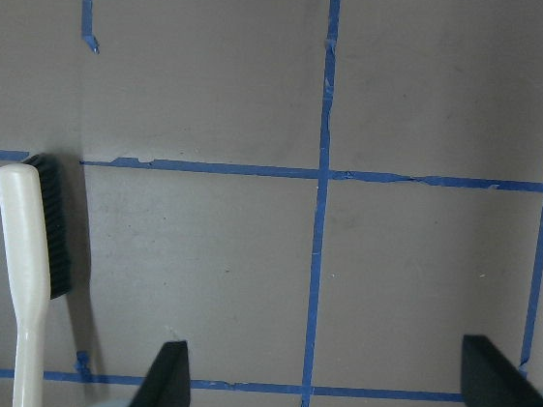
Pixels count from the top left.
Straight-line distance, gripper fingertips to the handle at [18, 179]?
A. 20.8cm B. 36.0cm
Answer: B
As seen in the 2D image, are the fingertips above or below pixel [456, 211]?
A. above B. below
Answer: B
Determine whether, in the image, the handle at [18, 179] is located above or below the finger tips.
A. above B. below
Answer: A
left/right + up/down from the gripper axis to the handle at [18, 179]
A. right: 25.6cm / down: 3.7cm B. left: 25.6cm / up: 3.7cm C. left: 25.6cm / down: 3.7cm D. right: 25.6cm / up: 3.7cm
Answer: B
